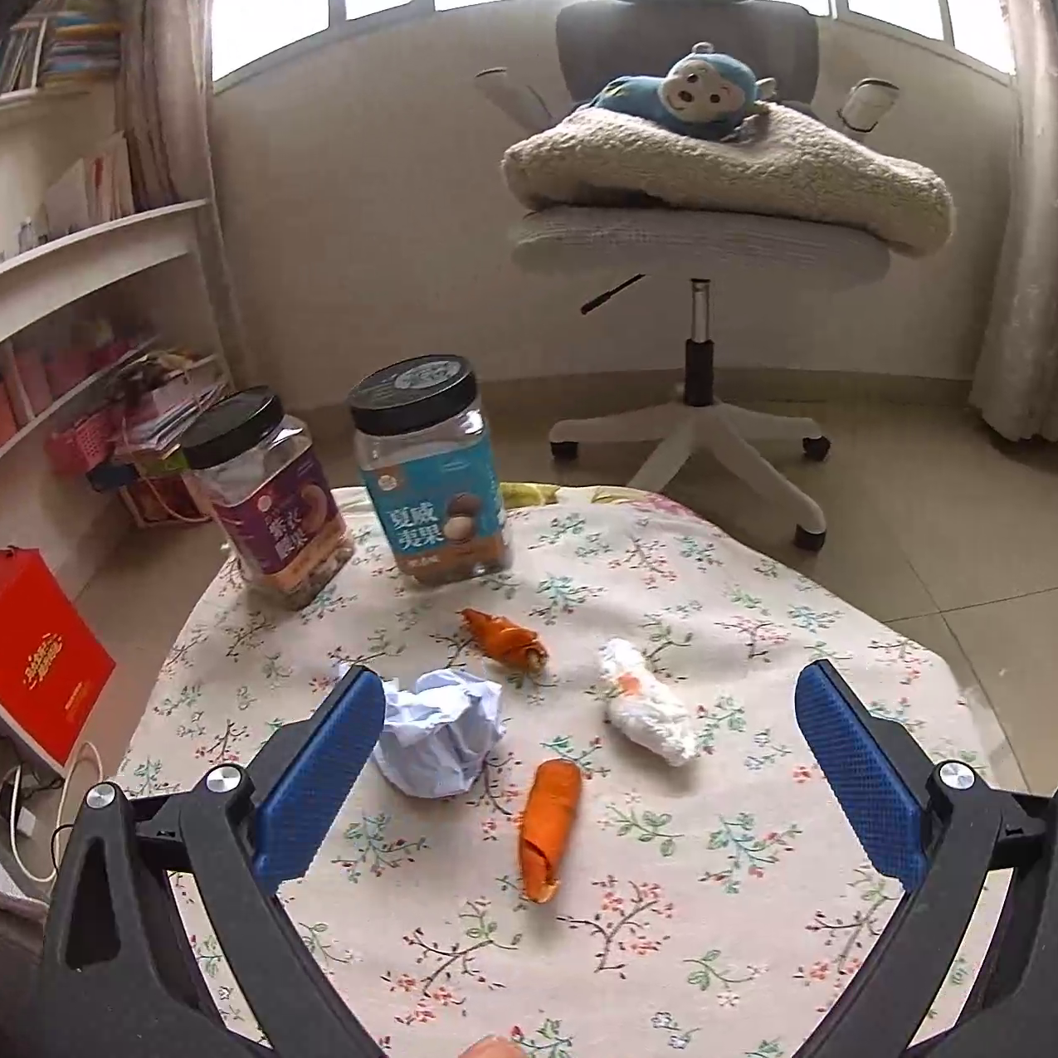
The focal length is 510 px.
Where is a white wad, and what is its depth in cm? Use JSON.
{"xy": [647, 702], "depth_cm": 27.1}
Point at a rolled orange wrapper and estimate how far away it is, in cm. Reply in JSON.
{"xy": [549, 826], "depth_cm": 22.5}
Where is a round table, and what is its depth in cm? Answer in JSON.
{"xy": [685, 934], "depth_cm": 18.7}
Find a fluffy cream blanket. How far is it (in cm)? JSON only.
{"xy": [726, 179], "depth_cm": 43.9}
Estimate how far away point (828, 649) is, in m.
0.319
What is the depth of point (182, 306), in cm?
90.4
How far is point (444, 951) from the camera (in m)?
0.181
